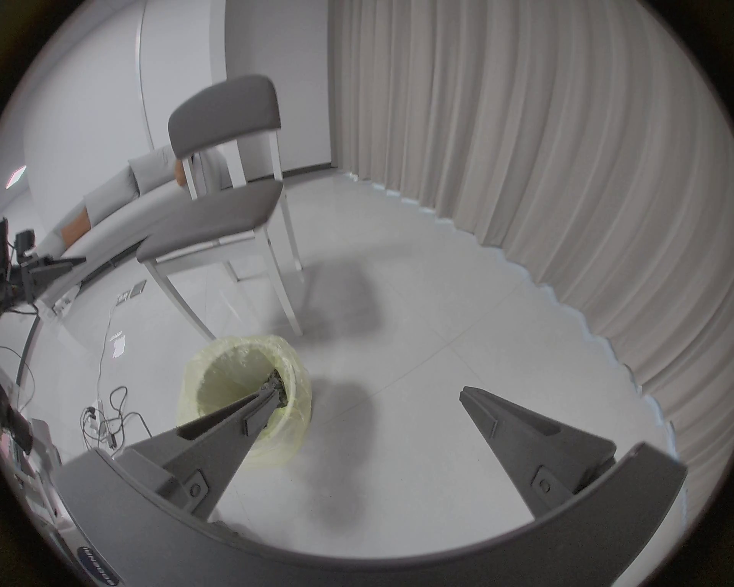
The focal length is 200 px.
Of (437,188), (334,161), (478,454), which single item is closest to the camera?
(478,454)

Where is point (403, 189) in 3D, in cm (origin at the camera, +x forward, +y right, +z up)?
(140.7, 28.2, 80.0)

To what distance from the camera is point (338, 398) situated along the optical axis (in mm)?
667

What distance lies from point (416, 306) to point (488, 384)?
1.567 feet

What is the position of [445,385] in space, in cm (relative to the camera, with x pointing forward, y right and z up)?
(68.6, 30.2, -35.3)

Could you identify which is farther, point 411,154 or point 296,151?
point 296,151

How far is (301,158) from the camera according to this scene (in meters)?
2.20

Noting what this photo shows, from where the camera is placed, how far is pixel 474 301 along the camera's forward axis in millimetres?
1038

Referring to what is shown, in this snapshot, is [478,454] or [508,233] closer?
[478,454]

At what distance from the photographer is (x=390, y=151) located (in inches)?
53.82

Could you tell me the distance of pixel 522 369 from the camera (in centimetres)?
69.6

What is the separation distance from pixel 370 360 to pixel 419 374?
0.21m

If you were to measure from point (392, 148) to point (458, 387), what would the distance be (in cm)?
165.4

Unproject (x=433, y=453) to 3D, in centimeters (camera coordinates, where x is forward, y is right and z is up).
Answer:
(50.0, 21.0, -50.3)

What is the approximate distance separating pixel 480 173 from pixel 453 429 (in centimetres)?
122.1

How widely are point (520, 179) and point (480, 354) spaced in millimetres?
892

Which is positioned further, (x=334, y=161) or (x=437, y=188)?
(x=334, y=161)

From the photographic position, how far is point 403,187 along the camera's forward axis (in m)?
1.40

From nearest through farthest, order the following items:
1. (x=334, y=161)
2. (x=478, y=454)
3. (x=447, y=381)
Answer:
(x=478, y=454) < (x=447, y=381) < (x=334, y=161)

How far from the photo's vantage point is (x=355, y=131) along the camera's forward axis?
1.56 metres

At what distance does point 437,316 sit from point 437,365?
287 mm

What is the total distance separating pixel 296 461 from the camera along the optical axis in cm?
48.2

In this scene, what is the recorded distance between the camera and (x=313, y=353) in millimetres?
818
